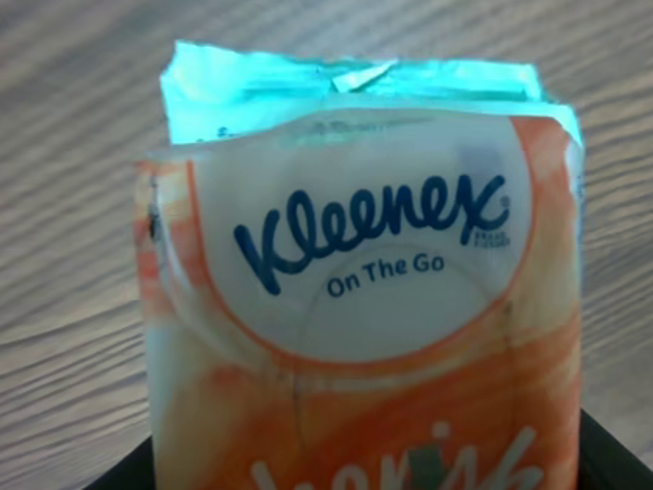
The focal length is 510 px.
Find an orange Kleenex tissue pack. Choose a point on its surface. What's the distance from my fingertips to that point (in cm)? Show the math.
Where the fingertips would meet: pixel (367, 411), depth ≈ 9.5 cm
Orange Kleenex tissue pack: pixel (358, 210), depth ≈ 5.9 cm
Forward = object depth − fingertip depth = 5.9 − 9.5 = -3.6 cm
Right of the fingertips ≈ -0.1 cm
Down from the fingertips ≈ -3.6 cm
Total distance = √(forward² + right² + down²) = √((-3.6)² + (-0.1)² + (-3.6)²) = 5.1 cm
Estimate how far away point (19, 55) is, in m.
0.202
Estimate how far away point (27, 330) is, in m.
0.213
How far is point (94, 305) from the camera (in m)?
0.213
